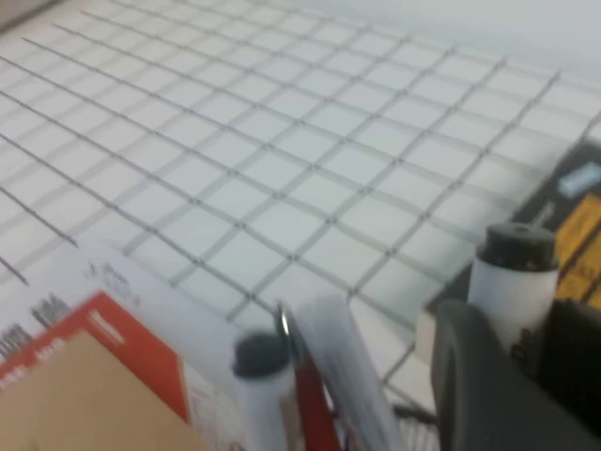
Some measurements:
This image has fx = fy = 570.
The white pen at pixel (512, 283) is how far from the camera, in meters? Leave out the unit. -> 0.106
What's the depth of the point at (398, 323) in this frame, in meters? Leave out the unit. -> 0.313
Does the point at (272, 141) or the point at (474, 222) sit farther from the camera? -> point at (272, 141)
